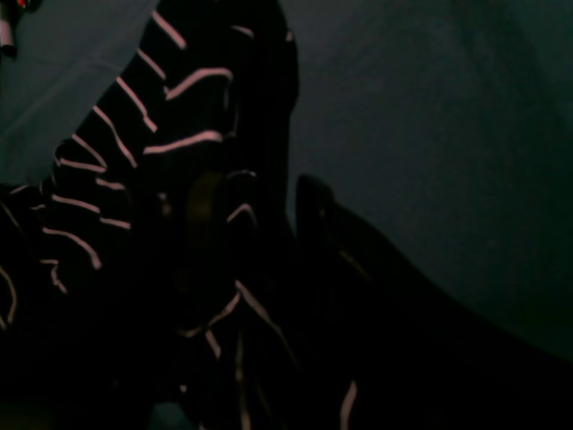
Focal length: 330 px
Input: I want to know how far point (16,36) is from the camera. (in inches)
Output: around 16.0 inches
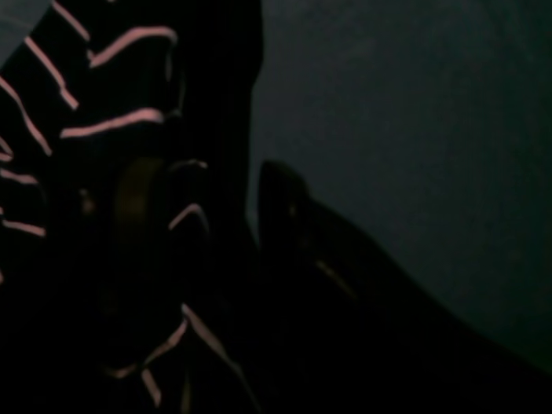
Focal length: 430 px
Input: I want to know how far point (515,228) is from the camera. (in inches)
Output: around 5.3 inches
